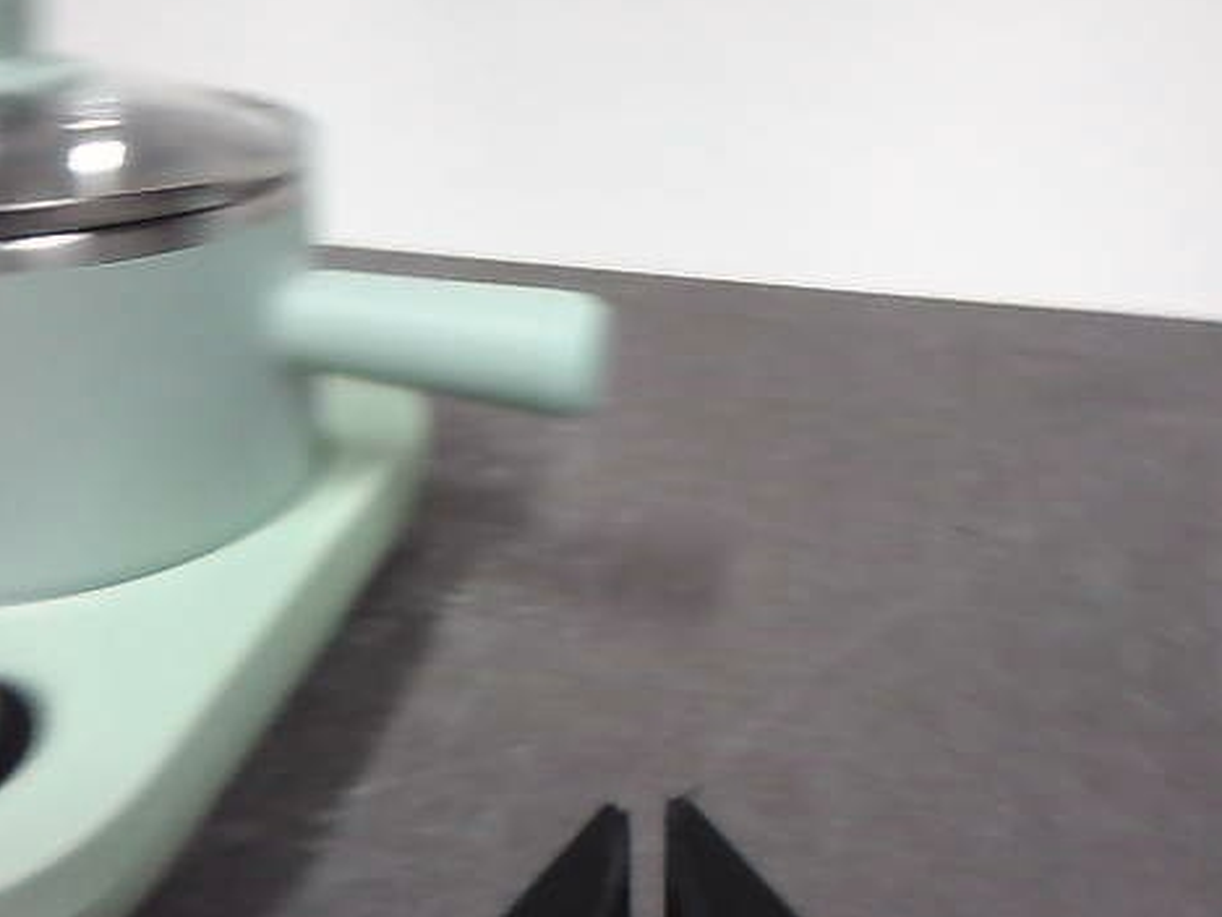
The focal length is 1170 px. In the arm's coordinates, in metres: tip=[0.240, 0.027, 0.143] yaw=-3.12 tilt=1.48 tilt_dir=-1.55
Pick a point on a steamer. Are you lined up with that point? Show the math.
Steamer: pixel (37, 382)
Going straight down, the gripper lands: below the picture
Error right in the picture ≈ -0.134 m
Error up in the picture ≈ 0.155 m
Picture right, in the arm's axes = (cos(yaw), sin(yaw)) = (cos(-3.12), sin(-3.12)) = (-1.000, -0.022)
Picture up, in the arm's axes = (-sin(yaw), cos(yaw)) = (0.022, -1.000)
Move = error right × picture right + error up × picture up = -0.134 × (-1.000, -0.022) + 0.155 × (0.022, -1.000) = (0.137, -0.152) m
Goal = tip + move = (0.240, 0.027) + (0.137, -0.152) = (0.377, -0.125) m
Length of the move = √(0.137² + (-0.152)²) = 0.205 m
Lined up (within 0.02 m)? 0.205 ≥ 0.02, so no
